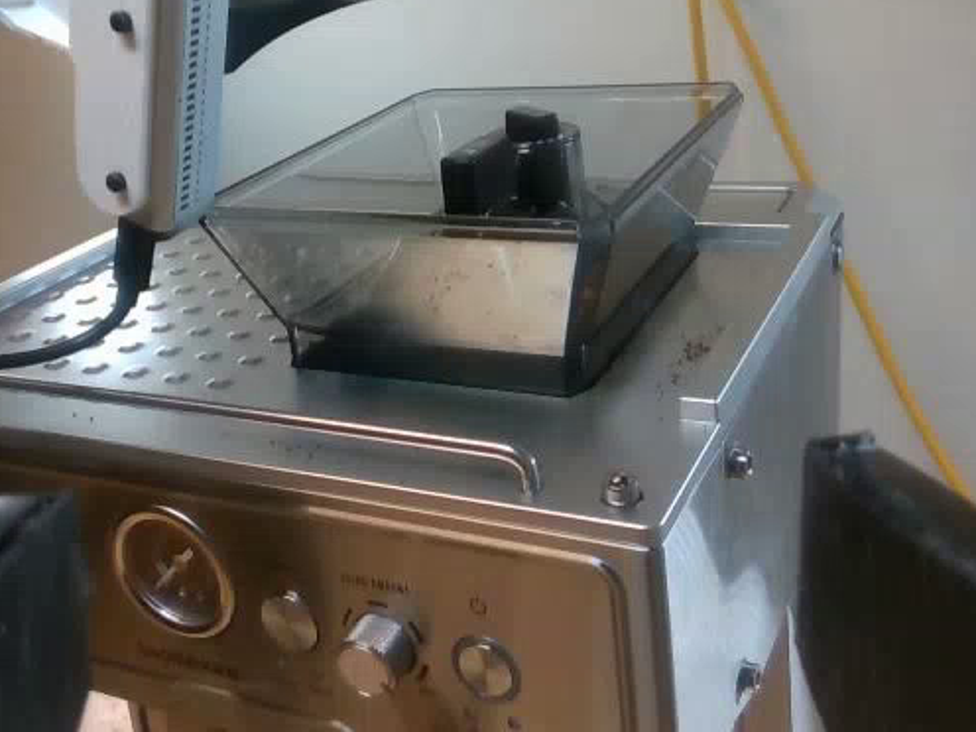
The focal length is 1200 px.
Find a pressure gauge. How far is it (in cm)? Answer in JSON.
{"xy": [170, 569], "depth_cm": 35.2}
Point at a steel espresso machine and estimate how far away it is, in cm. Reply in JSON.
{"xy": [439, 431], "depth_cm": 32.8}
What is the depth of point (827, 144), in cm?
110.4
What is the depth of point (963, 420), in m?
1.14
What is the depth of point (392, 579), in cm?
31.2
